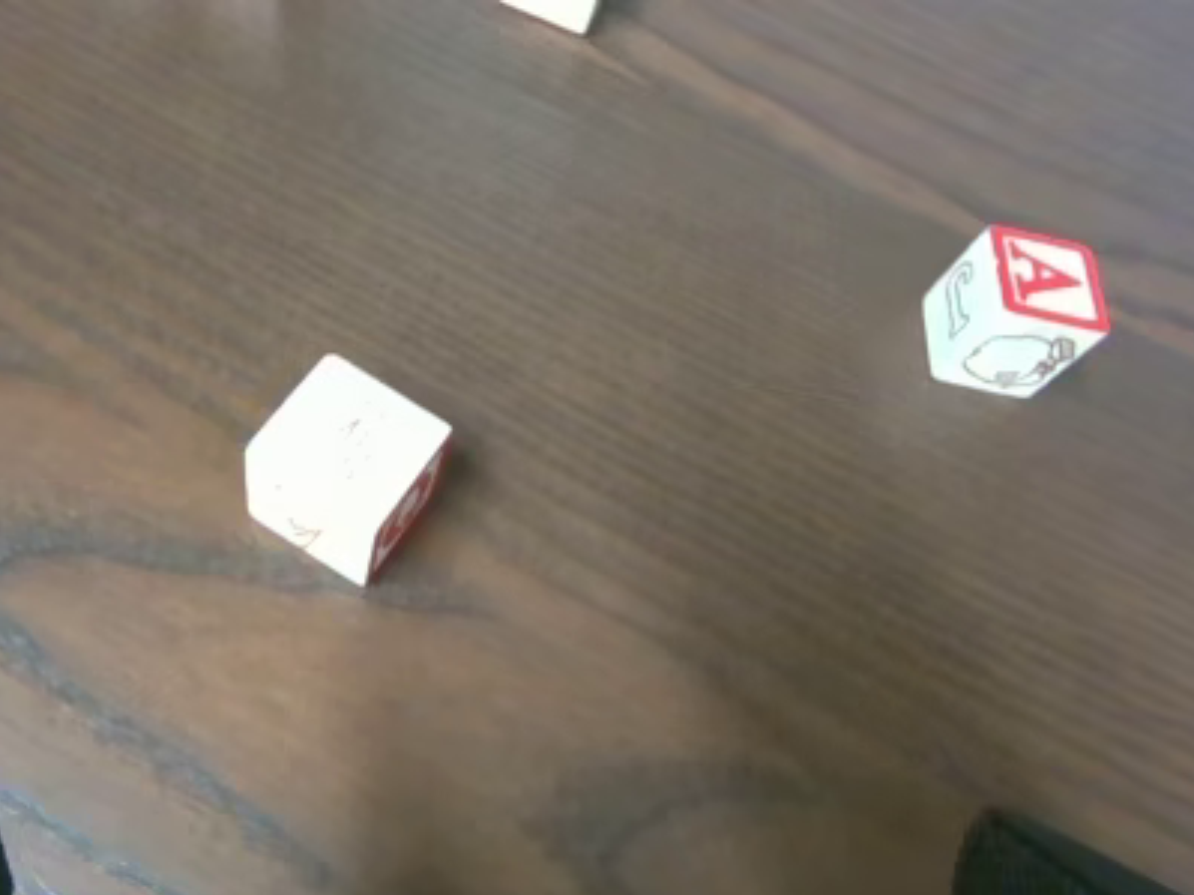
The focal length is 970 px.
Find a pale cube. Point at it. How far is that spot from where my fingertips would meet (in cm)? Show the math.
Where the fingertips would meet: at (465, 891), depth ≈ 9.5 cm
Pale cube: at (1018, 309), depth ≈ 23.9 cm
Forward = object depth − fingertip depth = 23.9 − 9.5 = 14.4 cm
Right of the fingertips ≈ 13.7 cm
Down from the fingertips ≈ -9.1 cm
Total distance = √(forward² + right² + down²) = √(14.4² + 13.7² + (-9.1)²) = 21.9 cm
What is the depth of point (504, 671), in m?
0.20
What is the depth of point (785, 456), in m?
0.24
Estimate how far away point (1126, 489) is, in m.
0.26
